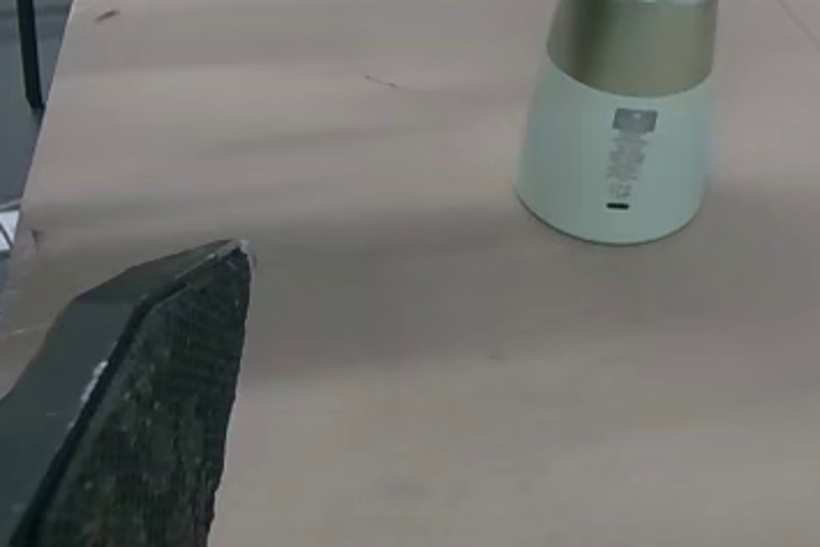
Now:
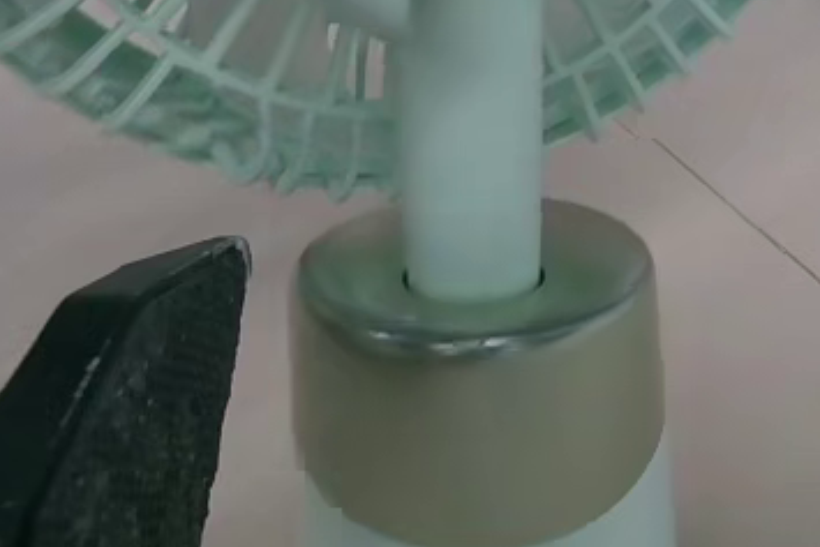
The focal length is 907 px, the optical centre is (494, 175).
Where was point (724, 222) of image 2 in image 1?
out of view
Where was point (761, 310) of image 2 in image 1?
out of view
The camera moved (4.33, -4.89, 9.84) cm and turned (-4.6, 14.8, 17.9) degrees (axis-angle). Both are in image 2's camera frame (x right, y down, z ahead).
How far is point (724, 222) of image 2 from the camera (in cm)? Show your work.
In image 1: out of view, so can't triangulate
Depth by eye ≈ 27.9 cm
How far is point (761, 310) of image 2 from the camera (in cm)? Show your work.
In image 1: out of view, so can't triangulate
Depth by eye ≈ 25.3 cm
